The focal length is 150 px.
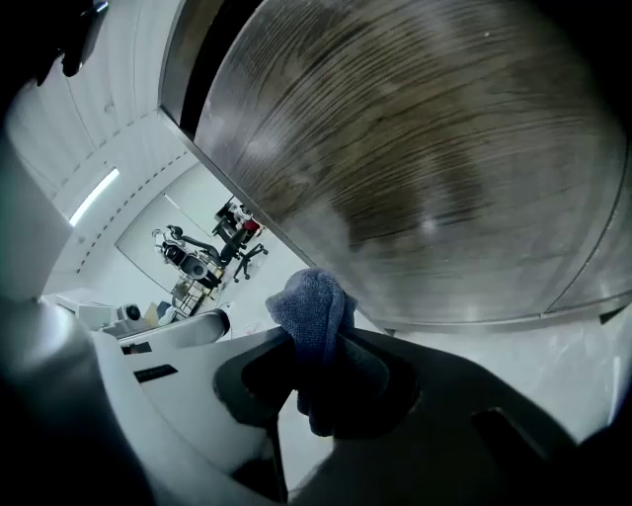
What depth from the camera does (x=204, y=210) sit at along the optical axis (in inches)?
128.65

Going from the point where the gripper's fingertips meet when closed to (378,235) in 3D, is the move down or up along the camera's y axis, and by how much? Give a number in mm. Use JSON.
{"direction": "up", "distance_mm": 68}

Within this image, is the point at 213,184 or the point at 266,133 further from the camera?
the point at 213,184

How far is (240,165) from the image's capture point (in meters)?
0.12

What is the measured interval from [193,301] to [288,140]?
403.0 cm

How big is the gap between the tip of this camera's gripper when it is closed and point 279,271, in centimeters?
125.0

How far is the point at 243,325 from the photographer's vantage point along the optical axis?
3.539 ft

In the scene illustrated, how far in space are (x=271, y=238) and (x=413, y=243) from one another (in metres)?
2.27

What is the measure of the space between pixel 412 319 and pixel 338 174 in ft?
0.95

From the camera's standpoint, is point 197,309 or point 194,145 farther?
point 197,309

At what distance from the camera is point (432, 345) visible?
0.35 m

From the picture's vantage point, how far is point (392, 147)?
69 millimetres

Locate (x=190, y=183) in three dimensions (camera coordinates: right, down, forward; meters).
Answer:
(-3.291, -1.805, 2.977)

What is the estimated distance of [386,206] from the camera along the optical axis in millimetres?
101

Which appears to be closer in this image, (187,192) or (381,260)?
(381,260)

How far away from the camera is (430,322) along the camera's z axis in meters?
0.23

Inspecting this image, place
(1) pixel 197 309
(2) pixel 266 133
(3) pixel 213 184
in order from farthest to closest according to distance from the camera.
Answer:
1. (3) pixel 213 184
2. (1) pixel 197 309
3. (2) pixel 266 133

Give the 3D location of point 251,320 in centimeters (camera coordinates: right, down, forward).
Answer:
(-51.6, 53.0, 105.9)

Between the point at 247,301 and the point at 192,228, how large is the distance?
3.19 metres

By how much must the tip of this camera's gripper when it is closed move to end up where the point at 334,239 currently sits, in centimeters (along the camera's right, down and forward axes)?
(2.5, -6.7, 4.7)

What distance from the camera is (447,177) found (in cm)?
6.7

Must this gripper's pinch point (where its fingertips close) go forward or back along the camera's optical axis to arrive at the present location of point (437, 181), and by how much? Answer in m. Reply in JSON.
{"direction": "back", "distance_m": 0.035}

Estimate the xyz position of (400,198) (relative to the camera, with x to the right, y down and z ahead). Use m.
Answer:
(0.057, -0.038, 0.091)

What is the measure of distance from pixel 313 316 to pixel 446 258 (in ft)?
0.41

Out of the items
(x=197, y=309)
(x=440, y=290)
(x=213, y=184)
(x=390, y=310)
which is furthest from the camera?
(x=213, y=184)

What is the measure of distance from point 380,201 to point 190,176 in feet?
15.87

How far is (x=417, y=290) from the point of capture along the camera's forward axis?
166mm
